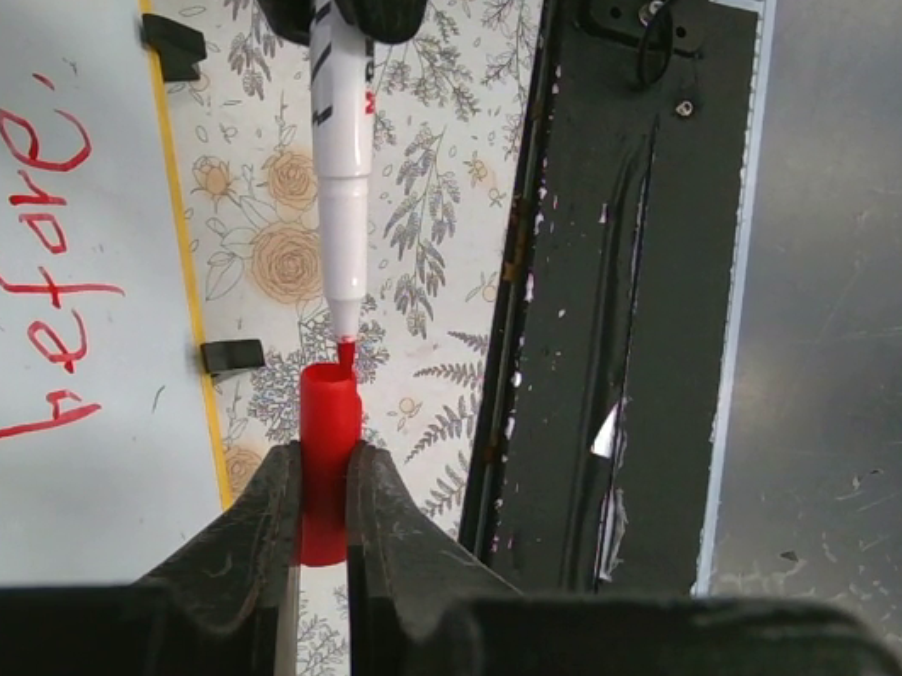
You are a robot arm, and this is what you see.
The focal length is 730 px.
[request] From end to end, how long is the white marker?
[reply] 2.1 inches
[request] Tell me the distance from the viewpoint to the white marker.
[reply] 4.4 inches
